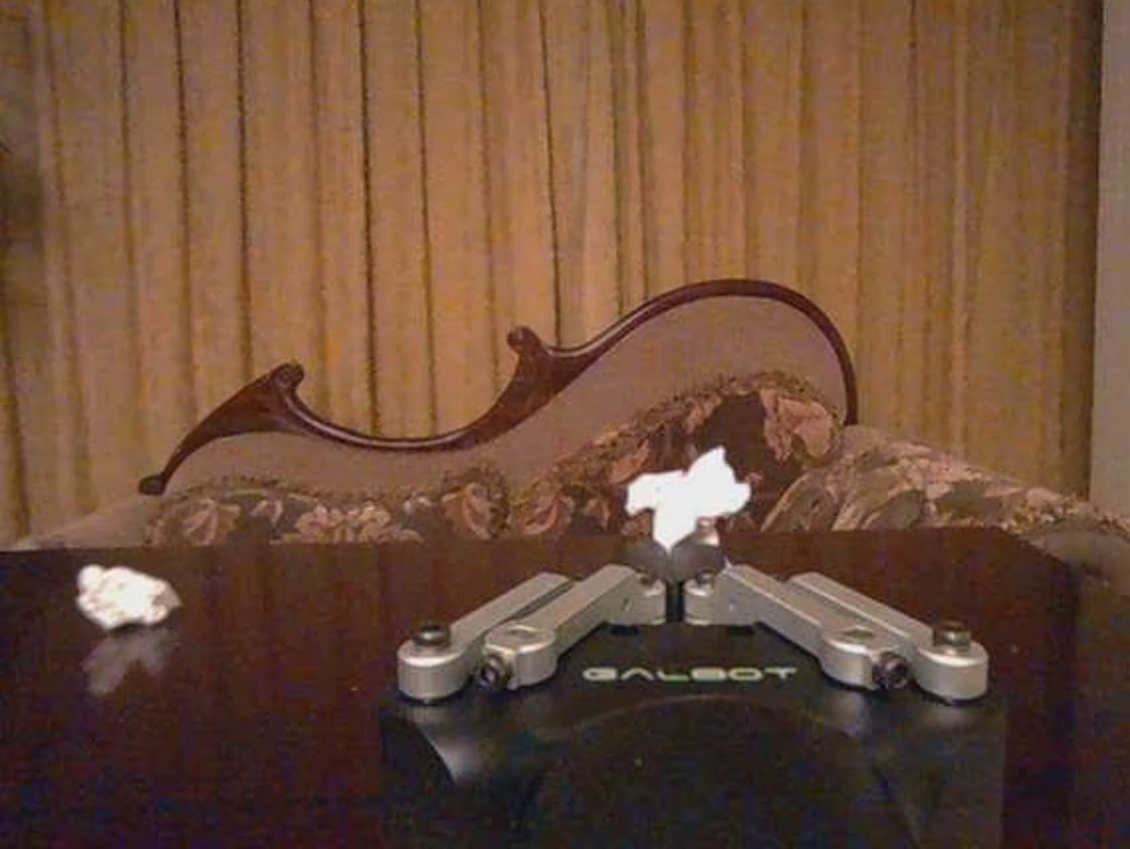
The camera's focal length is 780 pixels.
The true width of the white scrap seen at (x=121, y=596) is 3.6 centimetres.
